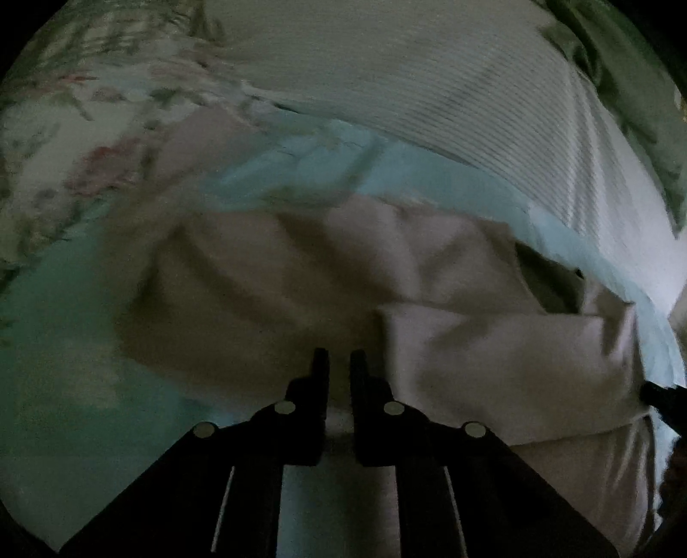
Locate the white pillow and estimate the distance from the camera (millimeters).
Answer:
(472, 99), 269 millimeters

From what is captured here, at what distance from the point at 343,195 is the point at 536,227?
0.30m

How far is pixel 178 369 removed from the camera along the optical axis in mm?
133

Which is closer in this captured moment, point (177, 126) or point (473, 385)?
point (473, 385)

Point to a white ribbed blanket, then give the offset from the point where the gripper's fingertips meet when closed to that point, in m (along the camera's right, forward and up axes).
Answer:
(451, 99), offset (0.158, 0.150, 0.303)

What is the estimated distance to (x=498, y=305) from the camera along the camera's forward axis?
0.20 metres

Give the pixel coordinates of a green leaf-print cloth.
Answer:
(636, 86)

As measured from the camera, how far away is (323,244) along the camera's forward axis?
0.20 m

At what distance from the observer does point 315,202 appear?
241 mm

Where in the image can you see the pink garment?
[494, 361]

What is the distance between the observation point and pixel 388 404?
8.1cm

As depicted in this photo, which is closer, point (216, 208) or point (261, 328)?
point (261, 328)

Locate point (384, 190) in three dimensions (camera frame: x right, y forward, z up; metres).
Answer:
(0.048, 0.271, 0.106)

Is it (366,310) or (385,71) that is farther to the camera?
(385,71)

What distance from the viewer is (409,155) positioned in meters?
0.33

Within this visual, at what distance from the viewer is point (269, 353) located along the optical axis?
15.2 centimetres

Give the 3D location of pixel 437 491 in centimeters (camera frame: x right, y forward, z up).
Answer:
(2.3, 4.6, -4.8)

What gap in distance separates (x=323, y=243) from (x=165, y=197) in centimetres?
17.2

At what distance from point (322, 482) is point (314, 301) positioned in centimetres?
11.5

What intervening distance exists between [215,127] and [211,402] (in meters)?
0.33

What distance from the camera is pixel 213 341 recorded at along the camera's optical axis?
0.489ft
